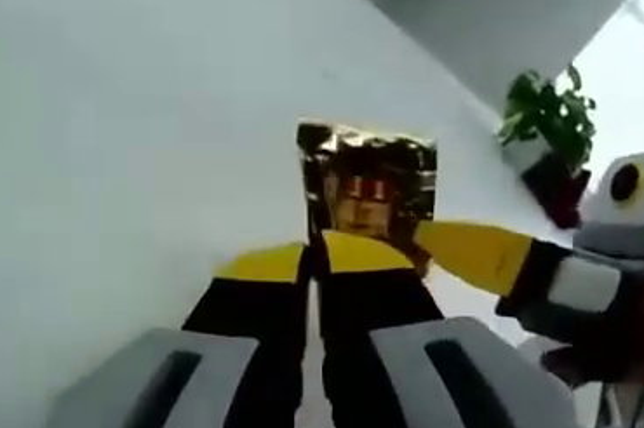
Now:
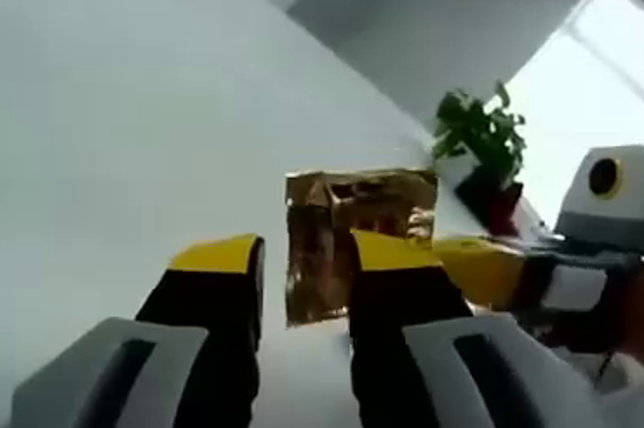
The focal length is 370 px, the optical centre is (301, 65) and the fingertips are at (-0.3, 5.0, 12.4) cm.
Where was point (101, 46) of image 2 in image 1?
[137, 30]
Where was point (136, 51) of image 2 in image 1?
[181, 34]
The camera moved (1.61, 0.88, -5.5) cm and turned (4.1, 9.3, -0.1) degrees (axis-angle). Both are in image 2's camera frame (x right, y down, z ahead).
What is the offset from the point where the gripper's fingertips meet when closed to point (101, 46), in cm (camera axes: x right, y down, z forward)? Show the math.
In image 1: (137, 30)
Lens distortion: too large to triangulate
Depth by eye ≈ 26.1 cm
Right of the camera ≈ -15.8 cm
Down from the camera ≈ -1.6 cm
From the fingertips = (right, down, depth) - fingertips = (-15.8, -1.6, 26.1) - (-0.3, 5.0, 12.4) = (-15.5, -6.6, 13.7) cm
Between the fingers? no
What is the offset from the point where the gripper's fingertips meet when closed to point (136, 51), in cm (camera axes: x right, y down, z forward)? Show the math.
In image 1: (181, 34)
Lens distortion: too large to triangulate
Depth by eye ≈ 29.8 cm
Right of the camera ≈ -14.3 cm
Down from the camera ≈ -1.3 cm
From the fingertips = (right, down, depth) - fingertips = (-14.3, -1.3, 29.8) - (-0.3, 5.0, 12.4) = (-14.0, -6.3, 17.4) cm
Between the fingers? no
